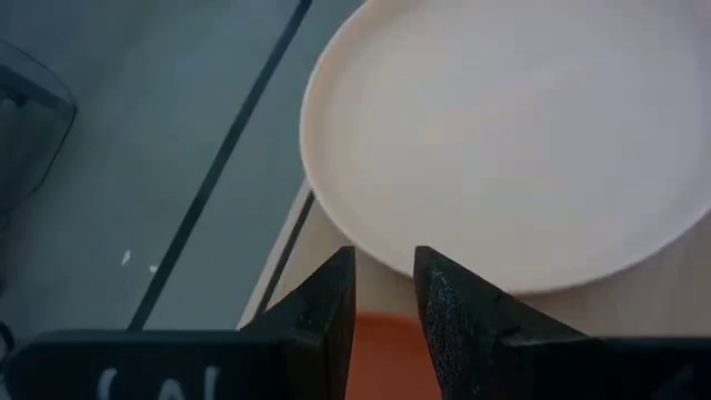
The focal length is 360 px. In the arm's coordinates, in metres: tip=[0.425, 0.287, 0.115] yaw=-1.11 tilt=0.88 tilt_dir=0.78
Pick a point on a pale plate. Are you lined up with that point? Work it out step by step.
Pale plate: at (507, 145)
Spot straight below the gripper: (433, 306)
Offset right in the image ≈ 0.046 m
Offset up in the image ≈ 0.075 m
Image right, in the arm's axes = (cos(yaw), sin(yaw)) = (cos(-1.11), sin(-1.11)) = (0.445, -0.896)
Image up, in the arm's axes = (-sin(yaw), cos(yaw)) = (0.896, 0.445)
Move = offset right × image right + offset up × image up = 0.046 × (0.445, -0.896) + 0.075 × (0.896, 0.445) = (0.088, -0.008) m
Target = tip + move = (0.425, 0.287) + (0.088, -0.008) = (0.513, 0.279) m
Length of the move = √(0.088² + (-0.008)²) = 0.088 m
Lined up (within 0.02 m)? 0.088 ≥ 0.02, so no
